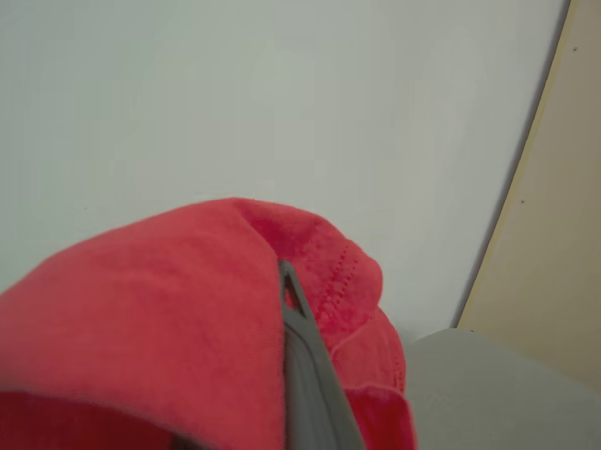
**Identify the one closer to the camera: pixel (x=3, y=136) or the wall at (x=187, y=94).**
pixel (x=3, y=136)

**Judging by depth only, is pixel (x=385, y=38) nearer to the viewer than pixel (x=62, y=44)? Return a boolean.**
false

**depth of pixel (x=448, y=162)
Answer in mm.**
713 mm

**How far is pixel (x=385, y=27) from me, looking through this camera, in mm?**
494 mm

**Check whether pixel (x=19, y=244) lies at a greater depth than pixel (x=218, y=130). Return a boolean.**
false

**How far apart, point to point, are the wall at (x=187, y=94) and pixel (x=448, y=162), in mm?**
584 mm

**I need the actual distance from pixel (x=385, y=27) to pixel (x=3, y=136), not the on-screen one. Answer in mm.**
510 mm

